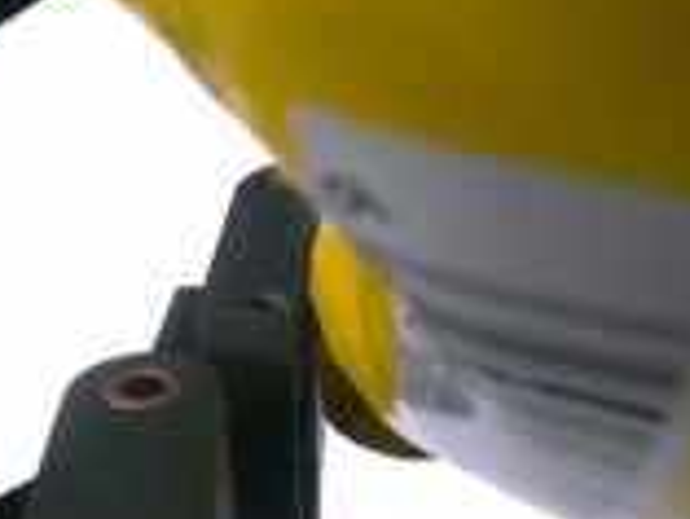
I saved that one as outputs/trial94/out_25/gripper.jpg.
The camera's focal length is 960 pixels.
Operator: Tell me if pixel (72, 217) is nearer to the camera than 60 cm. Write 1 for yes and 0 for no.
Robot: 1
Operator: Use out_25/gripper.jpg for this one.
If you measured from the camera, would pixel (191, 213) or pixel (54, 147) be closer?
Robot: Pixel (191, 213)
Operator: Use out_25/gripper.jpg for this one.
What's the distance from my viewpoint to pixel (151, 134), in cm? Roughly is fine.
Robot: 34 cm
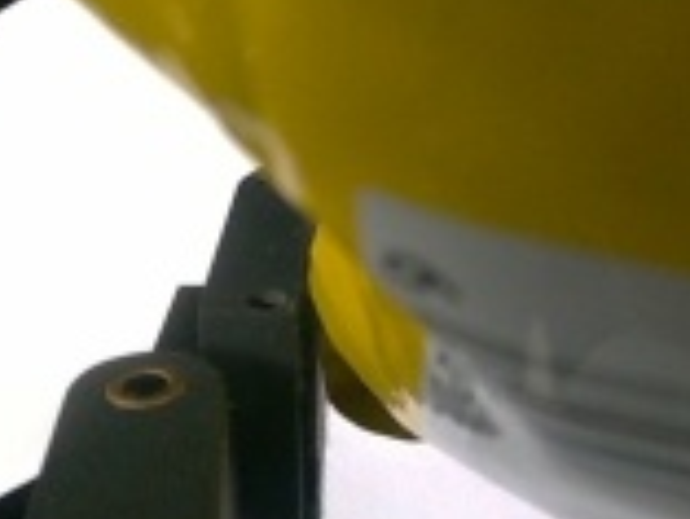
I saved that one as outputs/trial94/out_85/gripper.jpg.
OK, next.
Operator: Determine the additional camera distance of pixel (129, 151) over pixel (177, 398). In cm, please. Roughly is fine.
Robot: 26 cm
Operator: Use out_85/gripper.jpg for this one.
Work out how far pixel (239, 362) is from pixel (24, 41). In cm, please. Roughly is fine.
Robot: 36 cm
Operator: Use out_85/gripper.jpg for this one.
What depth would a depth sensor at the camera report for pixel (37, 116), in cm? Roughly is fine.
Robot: 37 cm
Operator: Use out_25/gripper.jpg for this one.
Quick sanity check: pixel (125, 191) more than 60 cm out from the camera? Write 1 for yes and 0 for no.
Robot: 0
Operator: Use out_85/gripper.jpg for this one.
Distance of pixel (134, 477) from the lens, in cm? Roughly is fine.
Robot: 7 cm
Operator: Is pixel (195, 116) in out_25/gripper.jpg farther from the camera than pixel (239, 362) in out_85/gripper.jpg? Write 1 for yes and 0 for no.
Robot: 1
